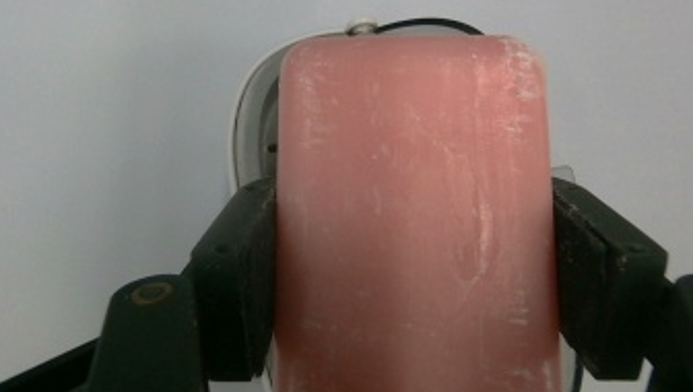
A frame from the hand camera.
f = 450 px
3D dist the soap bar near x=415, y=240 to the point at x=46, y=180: 0.16 meters
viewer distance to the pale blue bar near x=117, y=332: Can't see any pale blue bar
